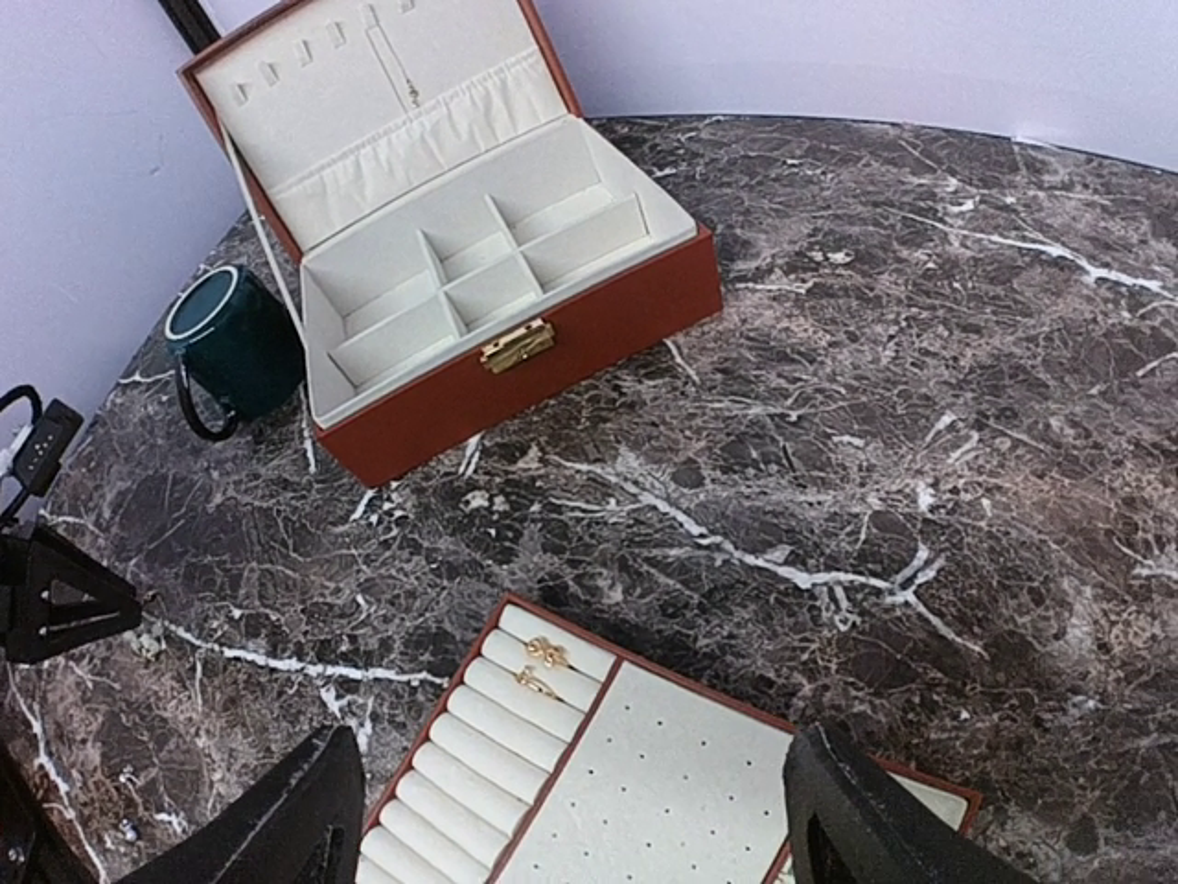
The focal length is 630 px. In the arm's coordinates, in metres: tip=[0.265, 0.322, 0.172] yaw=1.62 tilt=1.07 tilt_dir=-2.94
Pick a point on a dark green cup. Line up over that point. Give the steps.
Dark green cup: at (230, 336)
Going straight down, the gripper lands at: (679, 796)
Error right in the picture: about -0.262 m
Error up in the picture: about 0.263 m
Picture right, in the arm's axes = (cos(yaw), sin(yaw)) = (cos(1.62), sin(1.62)) = (-0.049, 0.999)
Picture up, in the arm's axes = (-sin(yaw), cos(yaw)) = (-0.999, -0.049)
Move = error right * picture right + error up * picture up = -0.262 * (-0.049, 0.999) + 0.263 * (-0.999, -0.049) = (-0.250, -0.275) m
New position = tip + move = (0.265, 0.322) + (-0.250, -0.275) = (0.015, 0.047) m
Length of the move = sqrt((-0.250)^2 + (-0.275)^2) = 0.372 m
Lined up before moving (within 0.02 m)? 0.372 >= 0.02, so no
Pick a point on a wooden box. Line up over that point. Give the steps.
Wooden box: at (381, 151)
Going straight down, the gripper lands at: (679, 796)
Error right in the picture: about -0.155 m
Error up in the picture: about 0.384 m
Picture right, in the arm's axes = (cos(yaw), sin(yaw)) = (cos(1.62), sin(1.62)) = (-0.049, 0.999)
Picture up, in the arm's axes = (-sin(yaw), cos(yaw)) = (-0.999, -0.049)
Move = error right * picture right + error up * picture up = -0.155 * (-0.049, 0.999) + 0.384 * (-0.999, -0.049) = (-0.376, -0.174) m
New position = tip + move = (0.265, 0.322) + (-0.376, -0.174) = (-0.111, 0.148) m
Length of the move = sqrt((-0.376)^2 + (-0.174)^2) = 0.414 m
Lined up before moving (within 0.02 m)? 0.414 >= 0.02, so no
